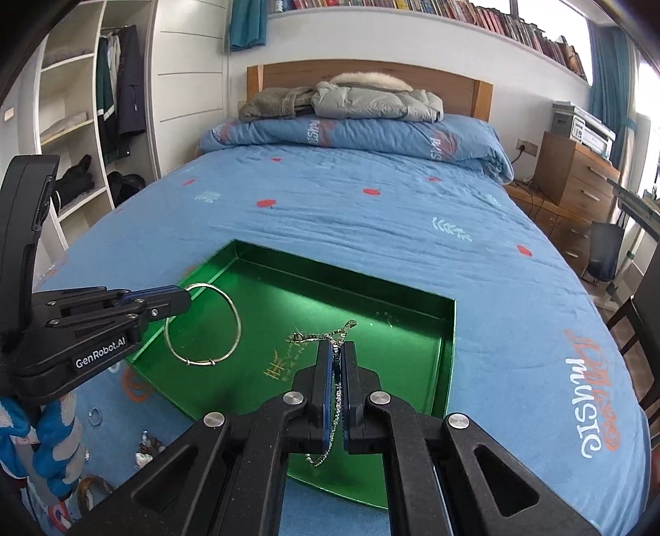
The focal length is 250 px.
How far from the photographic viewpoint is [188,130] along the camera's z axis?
1181 millimetres

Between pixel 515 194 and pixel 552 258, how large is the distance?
0.87 meters

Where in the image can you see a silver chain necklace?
[322, 338]

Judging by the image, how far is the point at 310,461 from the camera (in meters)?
0.16

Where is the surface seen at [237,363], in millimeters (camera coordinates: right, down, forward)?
(-94, 79, 222)

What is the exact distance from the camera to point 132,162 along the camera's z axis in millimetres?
1043

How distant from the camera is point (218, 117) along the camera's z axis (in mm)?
1406

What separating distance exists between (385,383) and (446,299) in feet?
0.37

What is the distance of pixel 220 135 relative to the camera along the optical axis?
3.399ft

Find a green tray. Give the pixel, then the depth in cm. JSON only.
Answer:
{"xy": [448, 330], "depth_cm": 24.3}

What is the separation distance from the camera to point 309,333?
10.14 inches

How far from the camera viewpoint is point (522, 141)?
1150 mm

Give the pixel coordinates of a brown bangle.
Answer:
(93, 489)

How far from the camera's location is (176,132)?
1.09m

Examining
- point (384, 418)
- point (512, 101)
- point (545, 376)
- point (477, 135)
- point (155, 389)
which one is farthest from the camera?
point (512, 101)

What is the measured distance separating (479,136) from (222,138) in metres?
1.24

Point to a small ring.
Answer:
(96, 415)

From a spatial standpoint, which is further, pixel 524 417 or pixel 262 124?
pixel 262 124

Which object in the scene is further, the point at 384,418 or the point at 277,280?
the point at 277,280

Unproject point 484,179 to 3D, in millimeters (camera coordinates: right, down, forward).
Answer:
(636, -435, 894)

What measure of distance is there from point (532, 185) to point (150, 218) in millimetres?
1939
